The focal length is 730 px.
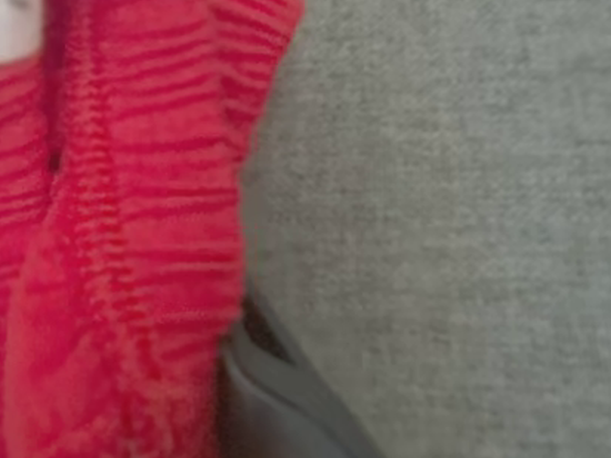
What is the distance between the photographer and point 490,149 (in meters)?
0.106

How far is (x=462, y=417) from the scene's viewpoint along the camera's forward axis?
0.312ft

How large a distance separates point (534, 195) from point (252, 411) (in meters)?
0.046

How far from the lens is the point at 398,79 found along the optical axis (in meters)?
0.110

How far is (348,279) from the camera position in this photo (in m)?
0.101

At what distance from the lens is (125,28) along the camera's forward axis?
0.089m

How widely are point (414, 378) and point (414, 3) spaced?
2.11 inches

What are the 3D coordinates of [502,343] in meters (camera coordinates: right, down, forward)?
(0.022, 0.014, 0.098)

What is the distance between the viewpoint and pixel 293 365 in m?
0.089

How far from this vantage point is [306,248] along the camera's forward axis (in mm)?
102

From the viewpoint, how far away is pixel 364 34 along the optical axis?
0.113 meters

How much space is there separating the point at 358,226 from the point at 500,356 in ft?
0.075

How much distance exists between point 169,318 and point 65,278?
1.4 centimetres

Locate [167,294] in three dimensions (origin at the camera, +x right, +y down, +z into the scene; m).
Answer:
(-0.016, 0.008, 0.088)

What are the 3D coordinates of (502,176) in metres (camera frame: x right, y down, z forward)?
(0.024, -0.007, 0.105)

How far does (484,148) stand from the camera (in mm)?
106
